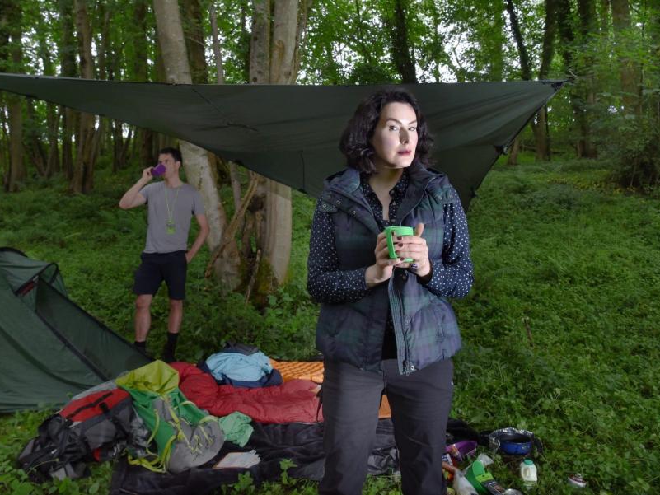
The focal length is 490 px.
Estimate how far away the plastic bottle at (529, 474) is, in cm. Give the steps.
Opposite edges: (527, 458), (529, 486)
Real size ≈ 13.7 cm
Size in the image = √((529 − 527)² + (486 − 458)²) = 28 px
Distance = focal length × real size / size in the image = 490 × 13.7 / 28 = 239.8 cm
